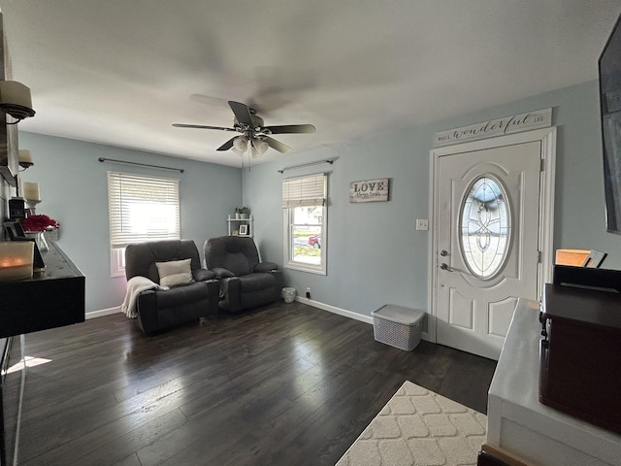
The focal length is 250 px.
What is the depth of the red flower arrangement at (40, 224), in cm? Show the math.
Edges: (23, 228), (59, 223)
Physical span ≈ 21.3 cm
Span in pixels = √((59 - 23)² + (228 - 223)²) = 36 px
Distance = focal length · physical span / span in pixels = 250 · 21.3 / 36 = 147.9 cm
